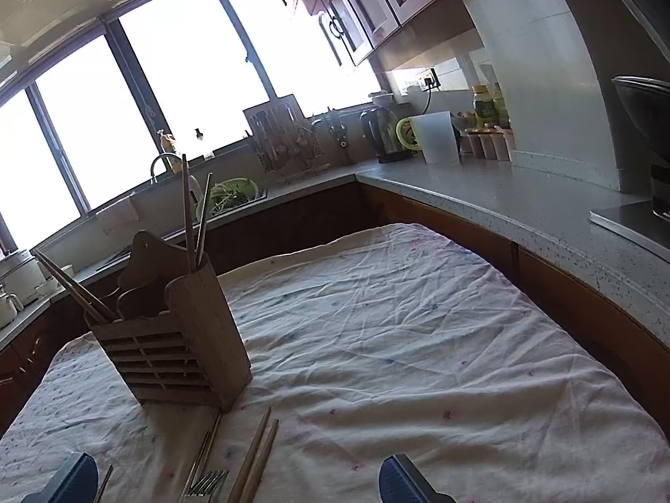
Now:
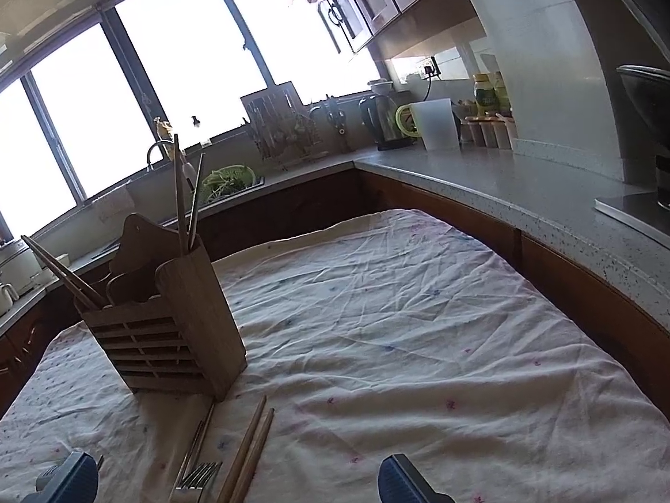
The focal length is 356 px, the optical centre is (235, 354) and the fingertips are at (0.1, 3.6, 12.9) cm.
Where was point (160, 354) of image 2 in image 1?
[168, 367]
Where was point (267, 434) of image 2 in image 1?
[272, 444]
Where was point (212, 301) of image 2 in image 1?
[219, 316]
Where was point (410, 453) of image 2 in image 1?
[409, 457]
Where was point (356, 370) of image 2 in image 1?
[357, 383]
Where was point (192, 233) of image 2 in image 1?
[200, 250]
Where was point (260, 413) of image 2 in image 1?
[265, 424]
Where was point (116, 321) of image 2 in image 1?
[126, 335]
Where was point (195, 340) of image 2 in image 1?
[203, 353]
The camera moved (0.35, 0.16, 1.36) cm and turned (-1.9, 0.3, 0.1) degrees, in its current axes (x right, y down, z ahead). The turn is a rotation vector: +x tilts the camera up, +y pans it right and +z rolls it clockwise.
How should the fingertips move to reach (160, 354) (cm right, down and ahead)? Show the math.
Same point in image 1: (168, 367)
Lens distortion: small
With the camera's turn undone = (168, 367) rotated by (1.9, -0.3, -0.1) degrees = (166, 355)
Shift in x = 166 - 160 = 6 px, too small to triangulate
Depth by eye ~ 34.0 cm
Right of the camera ~ -7.4 cm
Down from the camera ~ 0.0 cm
Offset = (right, down, depth) - fingertips = (-7.4, 0.0, 34.0) - (0.1, 3.6, 12.9) = (-7.5, -3.6, 21.1) cm
Would the fingertips close on that exact spot? no
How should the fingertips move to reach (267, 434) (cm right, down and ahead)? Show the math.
Same point in image 1: (272, 444)
Lens distortion: small
With the camera's turn undone = (272, 444) rotated by (1.9, -0.3, -0.1) degrees = (270, 431)
Shift in x = 270 - 267 = 3 px, too small to triangulate
Depth by eye ~ 27.9 cm
Right of the camera = (x - centre x) * depth / focal length = (267 - 235) * 27.9 / 356 = 2.5 cm
Down from the camera = (y - centre y) * depth / focal length = (434 - 354) * 27.9 / 356 = 6.3 cm
Offset = (right, down, depth) - fingertips = (2.5, 6.3, 27.9) - (0.1, 3.6, 12.9) = (2.4, 2.7, 15.0) cm
Would the fingertips close on that exact spot? no
